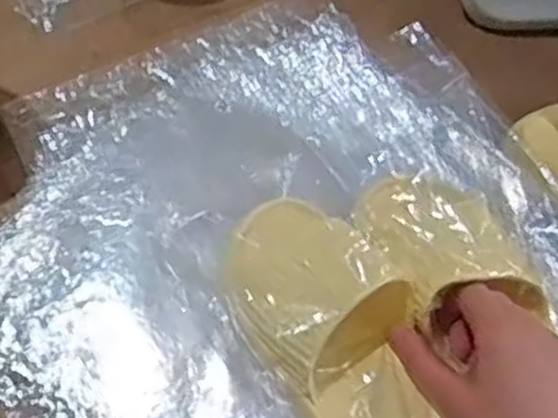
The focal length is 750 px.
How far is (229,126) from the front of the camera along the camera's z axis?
1.974 ft

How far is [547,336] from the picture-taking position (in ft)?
1.574

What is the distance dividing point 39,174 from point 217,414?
233 mm

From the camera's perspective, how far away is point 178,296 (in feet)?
1.712

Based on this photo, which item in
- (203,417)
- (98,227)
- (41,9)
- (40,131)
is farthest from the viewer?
(41,9)

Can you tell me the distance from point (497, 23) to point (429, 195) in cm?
29.6

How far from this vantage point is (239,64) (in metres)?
0.638

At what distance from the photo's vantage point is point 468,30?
74.8 cm

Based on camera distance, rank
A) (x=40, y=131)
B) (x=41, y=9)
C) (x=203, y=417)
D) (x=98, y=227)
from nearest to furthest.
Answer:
1. (x=203, y=417)
2. (x=98, y=227)
3. (x=40, y=131)
4. (x=41, y=9)

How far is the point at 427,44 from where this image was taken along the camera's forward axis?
2.206ft

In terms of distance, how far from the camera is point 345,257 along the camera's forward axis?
1.554ft

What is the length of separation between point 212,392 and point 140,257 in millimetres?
107

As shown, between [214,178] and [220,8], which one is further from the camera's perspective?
[220,8]

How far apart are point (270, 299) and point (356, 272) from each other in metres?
0.060

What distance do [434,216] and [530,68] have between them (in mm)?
310

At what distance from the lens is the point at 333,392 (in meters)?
0.472

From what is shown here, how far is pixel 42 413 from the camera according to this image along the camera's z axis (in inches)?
18.75

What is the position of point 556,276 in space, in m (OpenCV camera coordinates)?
(0.204, 0.049, 0.559)

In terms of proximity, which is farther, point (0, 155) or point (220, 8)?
point (220, 8)

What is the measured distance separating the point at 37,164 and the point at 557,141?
0.429 meters

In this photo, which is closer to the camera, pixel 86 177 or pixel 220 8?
pixel 86 177

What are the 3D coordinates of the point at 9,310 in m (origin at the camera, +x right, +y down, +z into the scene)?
(-0.182, 0.068, 0.510)

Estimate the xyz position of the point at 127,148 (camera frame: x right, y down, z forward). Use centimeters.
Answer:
(-11.8, -4.8, 58.4)
